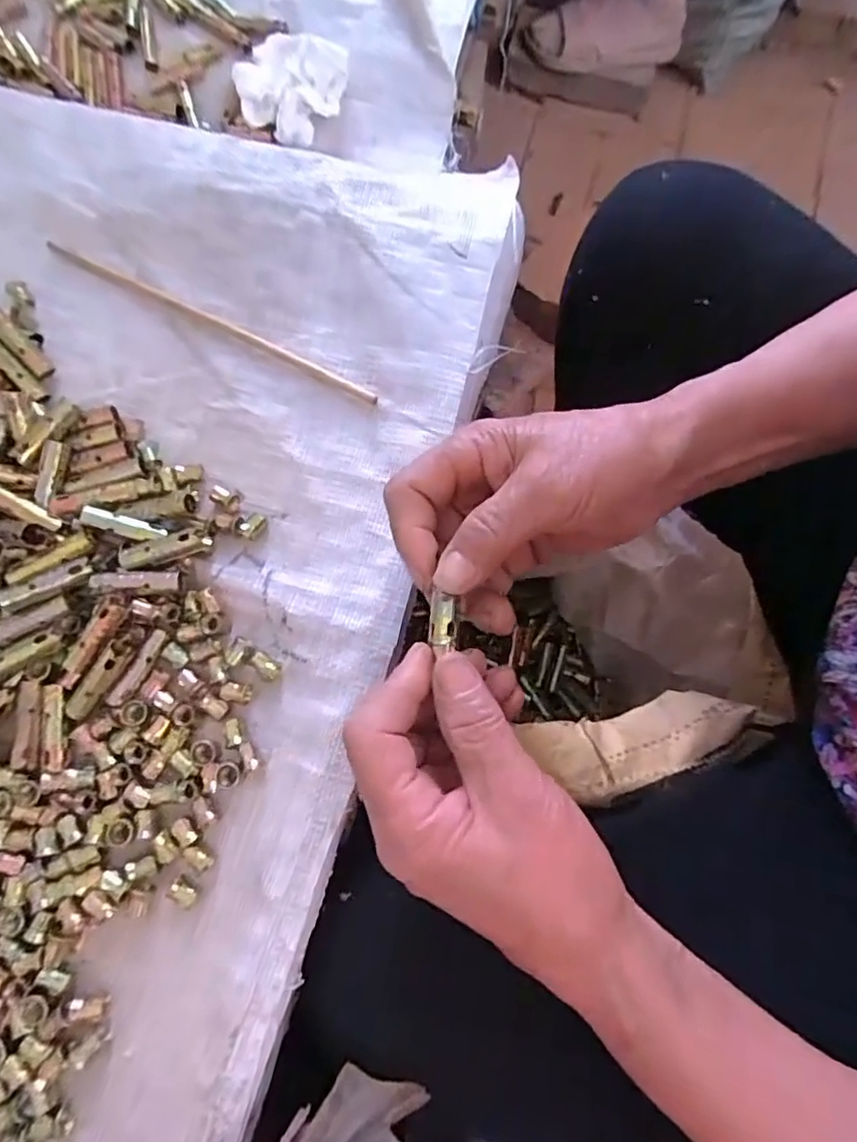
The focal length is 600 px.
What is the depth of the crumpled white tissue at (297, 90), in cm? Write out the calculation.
Endpoints: (232, 78), (348, 78)
Real size ≈ 7.2 cm
Size in pixels = 348 - 232 = 116 px
Distance = focal length · real size / size in pixels = 600 · 7.2 / 116 = 37.2 cm
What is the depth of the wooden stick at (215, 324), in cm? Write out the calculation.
Endpoints: (47, 243), (378, 401)
Real size ≈ 20.7 cm
Size in pixels = √((378 - 47)² + (401 - 243)²) = 367 px
Distance = focal length · real size / size in pixels = 600 · 20.7 / 367 = 33.8 cm
